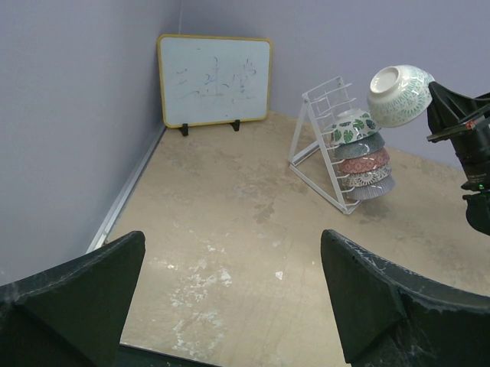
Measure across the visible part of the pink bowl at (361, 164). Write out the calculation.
Physical size ≈ 10.9 cm
Edge pixels: (341, 170), (388, 155)
Size in pixels = √((388 − 341)² + (170 − 155)²) = 49 px
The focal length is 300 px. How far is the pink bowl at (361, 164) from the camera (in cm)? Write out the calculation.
Distance from the camera = focal length × physical size / size in pixels = 300 × 10.9 / 49 = 66.7 cm
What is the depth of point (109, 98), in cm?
50.7
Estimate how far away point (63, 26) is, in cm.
34.6
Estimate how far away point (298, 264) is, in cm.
62.5
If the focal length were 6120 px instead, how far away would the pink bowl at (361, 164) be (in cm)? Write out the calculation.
Distance from the camera = focal length × physical size / size in pixels = 6120 × 10.9 / 49 = 1361.4 cm
